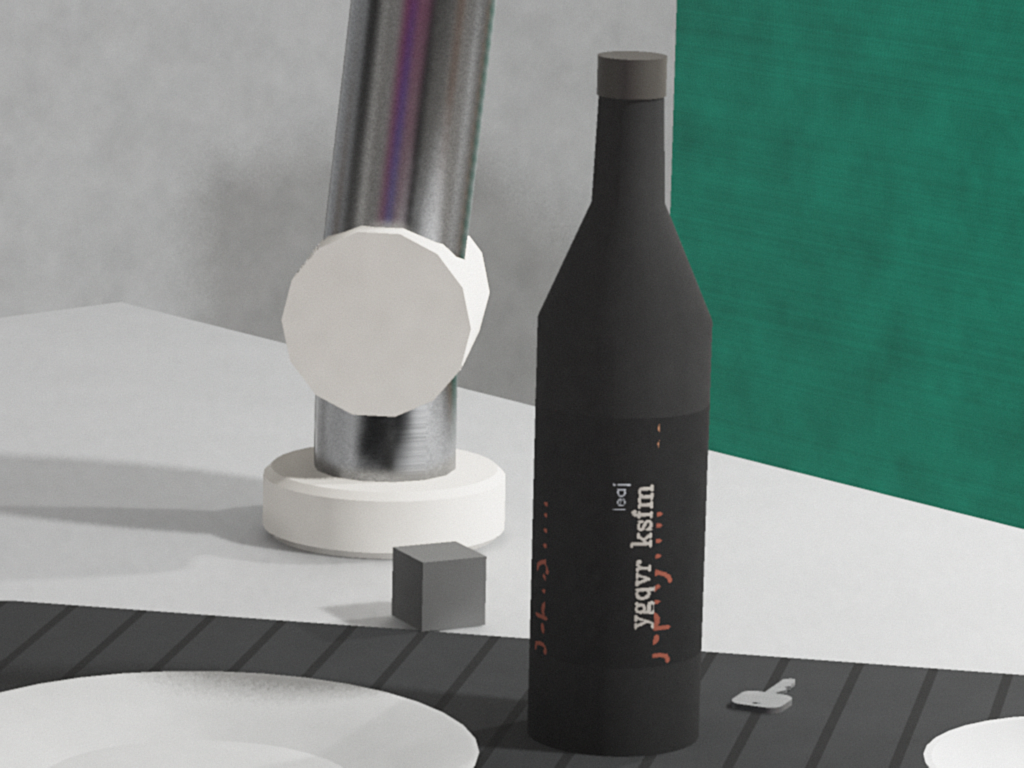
The true length of the bottle, not its pixel size, is 0.30 m.
The real width of the bottle is roughly 0.08 m.
The real-world width of the cube is close to 0.05 m.
Measured point to point, the bottle @ column 621, row 453 and the cube @ column 439, row 585 are 0.25 m apart.
